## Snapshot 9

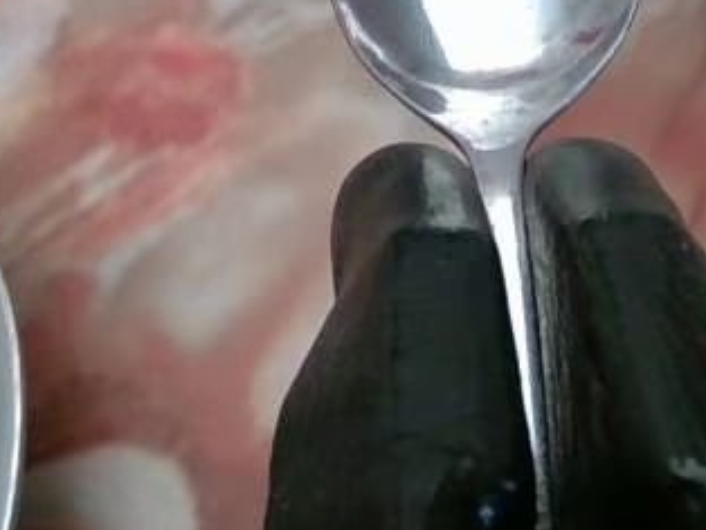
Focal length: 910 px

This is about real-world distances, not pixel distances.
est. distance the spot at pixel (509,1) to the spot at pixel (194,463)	97 mm.
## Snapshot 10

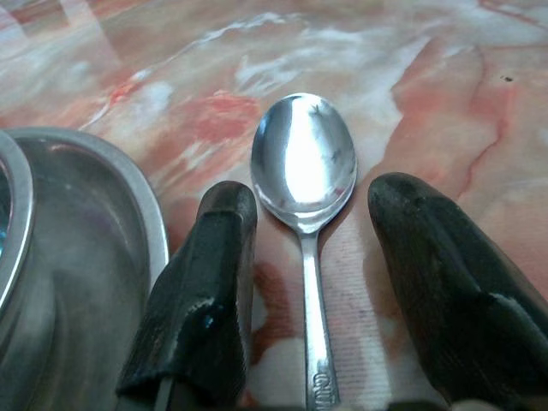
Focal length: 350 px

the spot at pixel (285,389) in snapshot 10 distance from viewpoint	93 mm.
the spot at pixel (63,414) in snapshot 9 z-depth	170 mm.
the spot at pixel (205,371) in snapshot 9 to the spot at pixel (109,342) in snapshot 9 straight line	21 mm.
